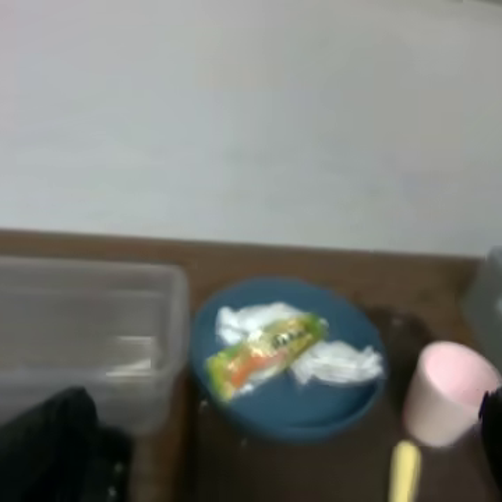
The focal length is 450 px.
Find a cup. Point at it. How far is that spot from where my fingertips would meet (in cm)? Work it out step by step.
Where the fingertips would meet: at (283, 412), depth ≈ 9.5 cm
Cup: at (456, 375), depth ≈ 44.8 cm
Ahead = object depth − fingertip depth = 44.8 − 9.5 = 35.3 cm
Right of the fingertips ≈ 16.9 cm
Down from the fingertips ≈ 9.0 cm
Total distance = √(ahead² + right² + down²) = √(35.3² + 16.9² + 9.0²) = 40.2 cm
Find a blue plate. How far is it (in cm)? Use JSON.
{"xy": [294, 412], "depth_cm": 45.4}
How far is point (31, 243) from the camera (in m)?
0.591
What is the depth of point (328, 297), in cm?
53.7
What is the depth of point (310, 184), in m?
0.627
